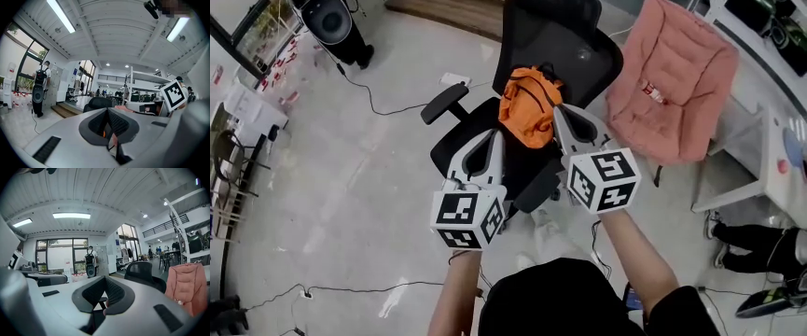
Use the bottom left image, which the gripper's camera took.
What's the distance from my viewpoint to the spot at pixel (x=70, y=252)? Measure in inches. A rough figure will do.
Looks like 113 in.

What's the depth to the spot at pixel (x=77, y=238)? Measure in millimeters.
Maybe 3156 mm.

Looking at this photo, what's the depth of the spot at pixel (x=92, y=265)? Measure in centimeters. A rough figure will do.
Maybe 187 cm.

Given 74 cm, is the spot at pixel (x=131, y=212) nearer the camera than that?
No.

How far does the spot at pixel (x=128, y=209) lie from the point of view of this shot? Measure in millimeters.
Close to 1619 mm.

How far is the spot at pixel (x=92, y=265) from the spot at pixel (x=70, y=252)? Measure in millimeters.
Roughly 2031 mm.

